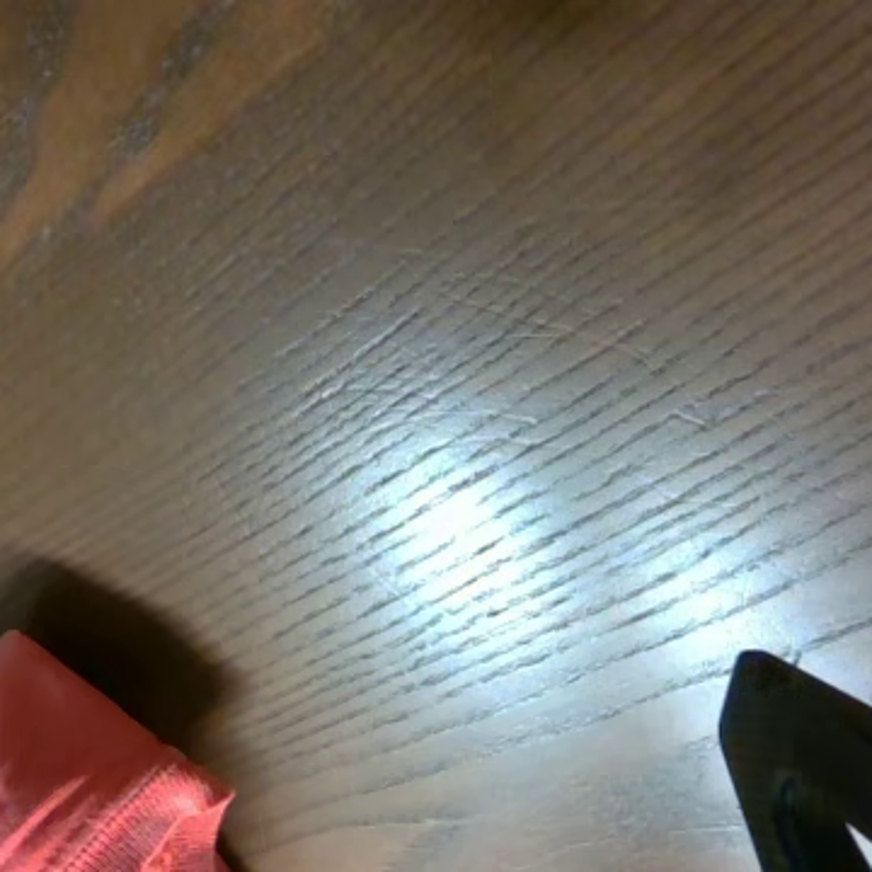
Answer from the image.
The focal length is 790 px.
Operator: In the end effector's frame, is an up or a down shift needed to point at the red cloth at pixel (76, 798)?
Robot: Down
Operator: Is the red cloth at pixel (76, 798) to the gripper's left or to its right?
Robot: Left
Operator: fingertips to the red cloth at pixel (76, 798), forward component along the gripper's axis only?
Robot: Approximately 5.9 cm
